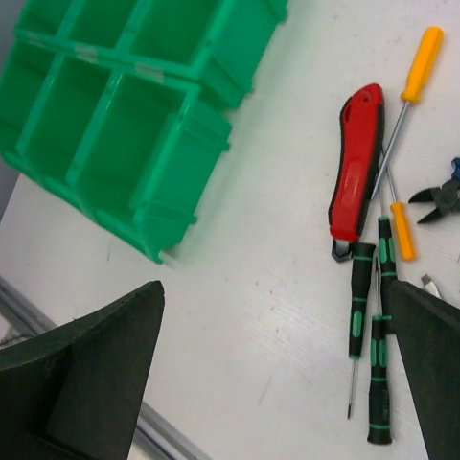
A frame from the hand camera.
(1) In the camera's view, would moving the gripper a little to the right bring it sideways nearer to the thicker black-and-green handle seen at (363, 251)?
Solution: yes
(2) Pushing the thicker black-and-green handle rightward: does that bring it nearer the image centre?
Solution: no
